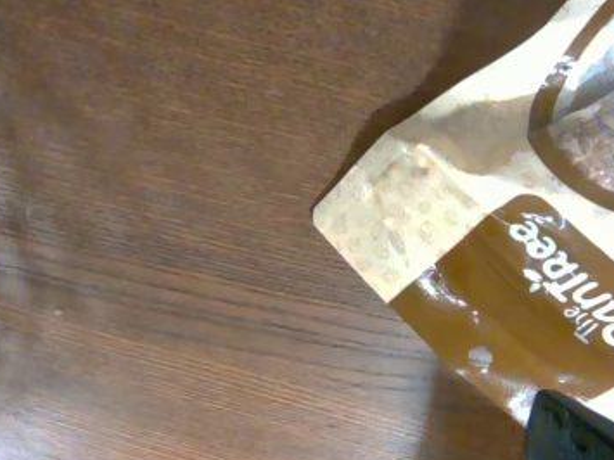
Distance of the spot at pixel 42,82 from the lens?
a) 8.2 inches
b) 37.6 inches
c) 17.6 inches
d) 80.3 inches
a
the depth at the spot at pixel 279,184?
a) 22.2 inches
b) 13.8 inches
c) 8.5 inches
c
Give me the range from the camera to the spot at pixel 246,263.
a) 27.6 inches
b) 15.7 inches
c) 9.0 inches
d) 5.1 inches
c
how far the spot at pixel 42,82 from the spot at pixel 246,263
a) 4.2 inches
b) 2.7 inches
a
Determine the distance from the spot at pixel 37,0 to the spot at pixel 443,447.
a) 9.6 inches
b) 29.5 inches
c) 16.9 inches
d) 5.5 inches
a
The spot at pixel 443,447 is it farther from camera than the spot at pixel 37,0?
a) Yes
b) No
a
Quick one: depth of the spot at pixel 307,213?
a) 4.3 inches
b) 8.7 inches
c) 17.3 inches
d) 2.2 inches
b
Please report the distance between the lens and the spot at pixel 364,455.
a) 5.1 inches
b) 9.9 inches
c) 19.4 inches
b
